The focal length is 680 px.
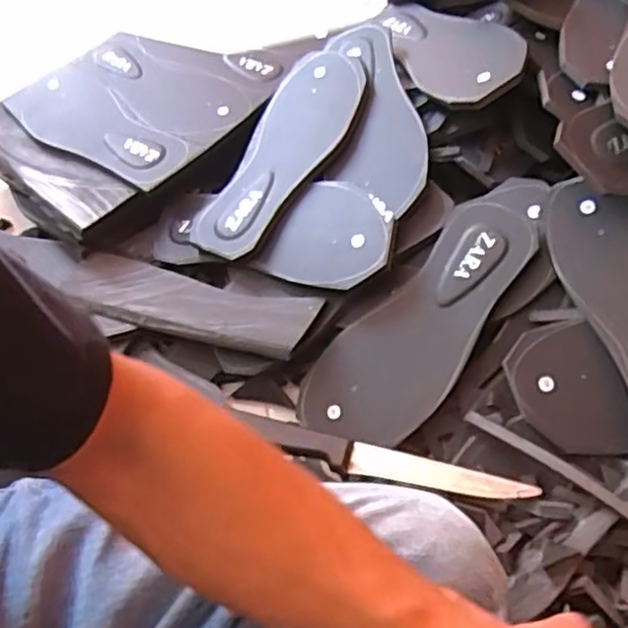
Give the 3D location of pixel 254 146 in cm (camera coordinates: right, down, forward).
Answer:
(-6.1, -17.2, 67.9)

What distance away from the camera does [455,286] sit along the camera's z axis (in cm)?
57.5

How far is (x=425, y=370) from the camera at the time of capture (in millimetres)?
568

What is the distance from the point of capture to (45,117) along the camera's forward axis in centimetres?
73.2

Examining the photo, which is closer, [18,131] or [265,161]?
[265,161]

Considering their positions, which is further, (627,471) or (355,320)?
(355,320)

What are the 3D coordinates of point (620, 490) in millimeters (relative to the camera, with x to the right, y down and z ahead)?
(215, 121, 505)

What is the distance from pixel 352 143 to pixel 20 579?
0.445 meters

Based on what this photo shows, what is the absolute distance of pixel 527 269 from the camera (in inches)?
22.51

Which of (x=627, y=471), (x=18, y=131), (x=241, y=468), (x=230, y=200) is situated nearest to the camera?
(x=241, y=468)

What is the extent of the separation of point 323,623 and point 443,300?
300 millimetres

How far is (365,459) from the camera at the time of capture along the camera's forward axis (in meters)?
0.548

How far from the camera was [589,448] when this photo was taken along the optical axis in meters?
0.527

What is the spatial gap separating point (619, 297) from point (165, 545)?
1.289ft

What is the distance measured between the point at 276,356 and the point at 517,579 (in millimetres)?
240

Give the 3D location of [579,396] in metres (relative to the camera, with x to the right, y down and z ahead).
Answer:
(0.200, 0.061, 0.533)

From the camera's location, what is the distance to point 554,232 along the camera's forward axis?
57.0cm

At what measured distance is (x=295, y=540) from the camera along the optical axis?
339mm

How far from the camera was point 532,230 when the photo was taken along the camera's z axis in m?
0.571

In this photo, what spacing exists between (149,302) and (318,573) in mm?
355

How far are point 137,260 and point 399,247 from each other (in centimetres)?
26.2

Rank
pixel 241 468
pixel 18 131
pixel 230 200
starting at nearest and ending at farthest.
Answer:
1. pixel 241 468
2. pixel 230 200
3. pixel 18 131

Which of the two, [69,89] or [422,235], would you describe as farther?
[69,89]
